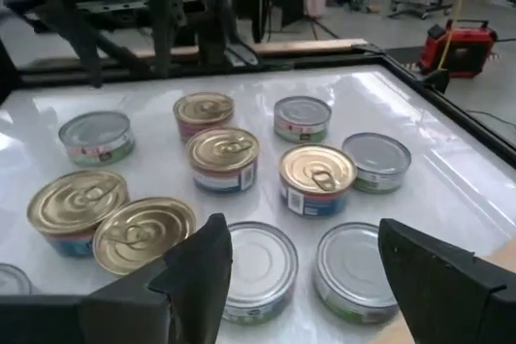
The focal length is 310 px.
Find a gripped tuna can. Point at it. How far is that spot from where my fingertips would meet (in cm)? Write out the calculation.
Where the fingertips would meet: pixel (308, 229), depth ≈ 10.9 cm
Gripped tuna can: pixel (265, 266), depth ≈ 26.2 cm
Ahead = object depth − fingertip depth = 26.2 − 10.9 = 15.3 cm
Right of the fingertips ≈ -2.1 cm
Down from the fingertips ≈ 5.7 cm
Distance = √(ahead² + right² + down²) = √(15.3² + (-2.1)² + 5.7²) = 16.5 cm
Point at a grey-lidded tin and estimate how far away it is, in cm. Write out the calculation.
Position in the image: (350, 281)
Edges: (338, 226), (362, 322)
Size in the image = √((362 − 338)² + (322 − 226)²) = 99 px
True size ≈ 8.4 cm
Distance from the camera = focal length × true size ÷ size in the image = 310 × 8.4 ÷ 99 = 26.3 cm
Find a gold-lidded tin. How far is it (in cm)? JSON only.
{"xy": [152, 223], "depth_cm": 27.9}
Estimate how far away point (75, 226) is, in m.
0.276
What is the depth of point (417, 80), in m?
0.591
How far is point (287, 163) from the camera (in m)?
0.353
